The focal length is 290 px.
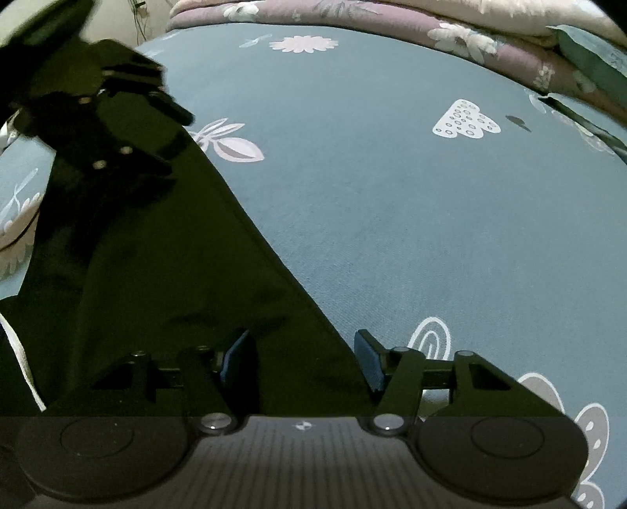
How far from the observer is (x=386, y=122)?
0.273 m

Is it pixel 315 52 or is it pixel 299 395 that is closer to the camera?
pixel 299 395

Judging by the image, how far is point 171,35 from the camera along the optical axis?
2.759 feet

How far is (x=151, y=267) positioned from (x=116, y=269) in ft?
0.096

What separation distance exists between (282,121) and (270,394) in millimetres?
265

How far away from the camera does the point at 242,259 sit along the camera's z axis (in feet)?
0.542

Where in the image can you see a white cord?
(21, 356)

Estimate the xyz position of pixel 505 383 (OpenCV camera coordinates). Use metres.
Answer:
(0.057, 0.033, 0.064)

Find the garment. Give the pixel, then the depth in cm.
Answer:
(156, 273), 16.4 cm

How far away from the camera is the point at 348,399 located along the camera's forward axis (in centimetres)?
12.6

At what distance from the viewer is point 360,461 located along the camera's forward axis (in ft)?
0.144

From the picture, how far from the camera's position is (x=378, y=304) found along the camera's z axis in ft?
0.549

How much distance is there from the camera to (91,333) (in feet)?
0.462

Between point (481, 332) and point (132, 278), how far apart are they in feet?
0.723

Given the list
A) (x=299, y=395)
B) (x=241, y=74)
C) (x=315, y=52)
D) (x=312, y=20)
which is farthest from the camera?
(x=312, y=20)

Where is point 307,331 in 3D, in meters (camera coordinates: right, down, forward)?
(0.001, 0.032, 0.145)

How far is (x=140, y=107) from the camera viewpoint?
0.679ft

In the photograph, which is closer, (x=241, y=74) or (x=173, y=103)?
(x=173, y=103)

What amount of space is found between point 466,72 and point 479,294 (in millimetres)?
484
